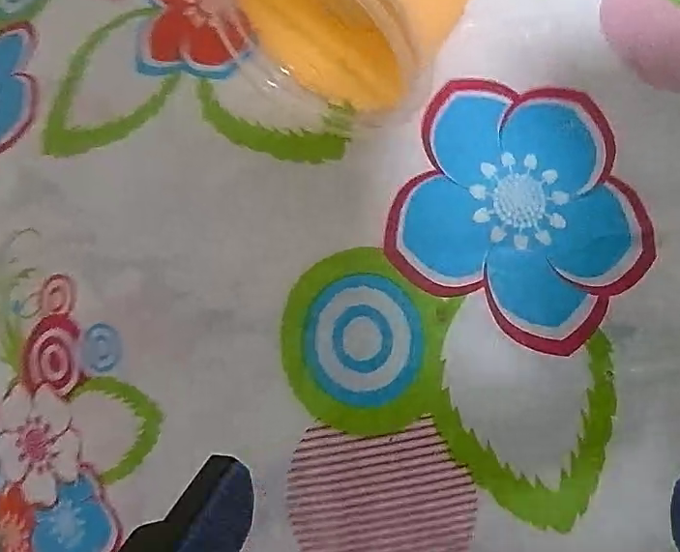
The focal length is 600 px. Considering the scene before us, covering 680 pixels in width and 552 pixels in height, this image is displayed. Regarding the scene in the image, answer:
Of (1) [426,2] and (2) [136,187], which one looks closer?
(1) [426,2]

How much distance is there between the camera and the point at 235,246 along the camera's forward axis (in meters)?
0.197

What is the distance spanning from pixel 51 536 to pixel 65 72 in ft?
0.605

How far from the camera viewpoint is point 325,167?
19.9 centimetres

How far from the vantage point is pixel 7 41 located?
244mm

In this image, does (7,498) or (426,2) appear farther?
(7,498)

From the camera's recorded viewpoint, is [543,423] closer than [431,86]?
Yes

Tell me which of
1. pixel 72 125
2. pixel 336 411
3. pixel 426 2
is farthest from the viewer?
pixel 72 125

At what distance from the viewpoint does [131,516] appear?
0.594ft

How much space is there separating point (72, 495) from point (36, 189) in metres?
0.117

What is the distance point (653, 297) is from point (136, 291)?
17.3cm

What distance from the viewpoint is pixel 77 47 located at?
0.233 metres

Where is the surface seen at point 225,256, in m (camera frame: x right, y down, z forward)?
(-0.038, -0.007, 0.197)

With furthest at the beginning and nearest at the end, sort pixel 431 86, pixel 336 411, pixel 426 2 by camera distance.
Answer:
1. pixel 431 86
2. pixel 336 411
3. pixel 426 2

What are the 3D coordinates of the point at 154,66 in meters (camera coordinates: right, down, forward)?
(-0.078, -0.084, 0.222)

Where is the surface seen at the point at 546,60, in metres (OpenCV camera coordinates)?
(0.072, -0.080, 0.197)

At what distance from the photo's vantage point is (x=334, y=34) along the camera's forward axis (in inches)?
7.69

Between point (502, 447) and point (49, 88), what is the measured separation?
0.230 metres

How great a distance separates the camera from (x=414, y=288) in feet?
0.605

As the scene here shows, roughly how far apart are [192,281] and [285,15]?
0.311 ft

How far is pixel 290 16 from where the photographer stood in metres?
0.191

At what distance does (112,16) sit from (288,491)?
208 millimetres

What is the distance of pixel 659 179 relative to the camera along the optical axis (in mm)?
180
